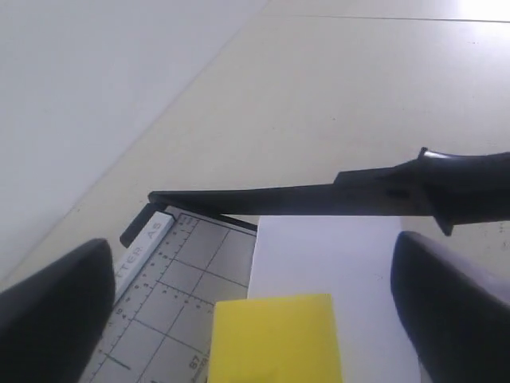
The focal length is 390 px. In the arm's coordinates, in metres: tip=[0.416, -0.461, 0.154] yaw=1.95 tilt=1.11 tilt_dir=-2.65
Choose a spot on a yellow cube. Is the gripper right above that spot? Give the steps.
Yellow cube: at (275, 339)
Spot straight below the gripper: (295, 366)
Gap right in the image ≈ -0.009 m
Gap up in the image ≈ 0.013 m
Image right, in the arm's axes = (cos(yaw), sin(yaw)) = (cos(1.95), sin(1.95)) = (-0.370, 0.929)
Image up, in the arm's axes = (-sin(yaw), cos(yaw)) = (-0.929, -0.370)
Move = gap right · image right + gap up · image up = -0.009 · (-0.370, 0.929) + 0.013 · (-0.929, -0.370) = (-0.009, -0.013) m
Target = tip + move = (0.416, -0.461) + (-0.009, -0.013) = (0.407, -0.474) m
Distance to move = √((-0.009)² + (-0.013)²) = 0.016 m
Lined up (within 0.02 m)? 0.016 < 0.02, so yes
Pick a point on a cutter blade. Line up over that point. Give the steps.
Cutter blade: at (287, 200)
Spot straight below the gripper: (295, 366)
Gap right in the image ≈ 0.000 m
Gap up in the image ≈ 0.109 m
Image right, in the arm's axes = (cos(yaw), sin(yaw)) = (cos(1.95), sin(1.95)) = (-0.370, 0.929)
Image up, in the arm's axes = (-sin(yaw), cos(yaw)) = (-0.929, -0.370)
Move = gap right · image right + gap up · image up = 0.000 · (-0.370, 0.929) + 0.109 · (-0.929, -0.370) = (-0.101, -0.040) m
Target = tip + move = (0.416, -0.461) + (-0.101, -0.040) = (0.315, -0.501) m
Distance to move = √((-0.101)² + (-0.040)²) = 0.109 m
Lined up already (within 0.02 m)? 0.109 ≥ 0.02, so no
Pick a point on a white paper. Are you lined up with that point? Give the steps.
White paper: at (327, 264)
Spot straight below the gripper: (295, 366)
Gap right in the image ≈ 0.020 m
Gap up in the image ≈ 0.082 m
Image right, in the arm's axes = (cos(yaw), sin(yaw)) = (cos(1.95), sin(1.95)) = (-0.370, 0.929)
Image up, in the arm's axes = (-sin(yaw), cos(yaw)) = (-0.929, -0.370)
Move = gap right · image right + gap up · image up = 0.020 · (-0.370, 0.929) + 0.082 · (-0.929, -0.370) = (-0.084, -0.012) m
Target = tip + move = (0.416, -0.461) + (-0.084, -0.012) = (0.332, -0.473) m
Distance to move = √((-0.084)² + (-0.012)²) = 0.085 m
Lined up (within 0.02 m)? 0.085 ≥ 0.02, so no
